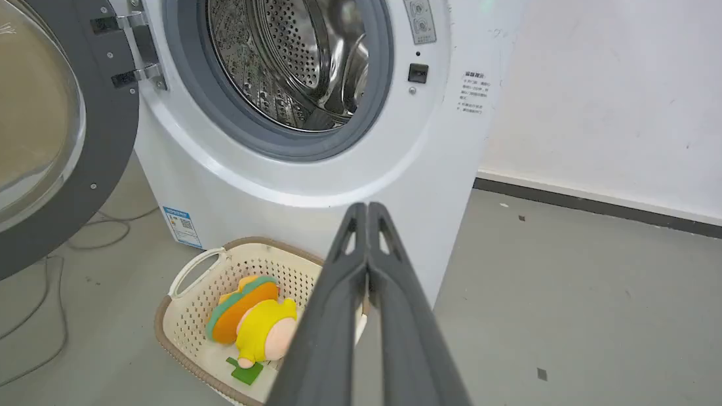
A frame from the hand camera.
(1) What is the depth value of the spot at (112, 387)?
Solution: about 0.542 m
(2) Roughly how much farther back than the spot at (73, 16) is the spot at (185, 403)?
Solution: about 0.156 m
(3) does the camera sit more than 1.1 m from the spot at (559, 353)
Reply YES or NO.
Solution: NO
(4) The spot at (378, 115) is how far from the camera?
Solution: about 0.441 m
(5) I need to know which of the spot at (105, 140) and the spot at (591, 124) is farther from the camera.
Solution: the spot at (591, 124)
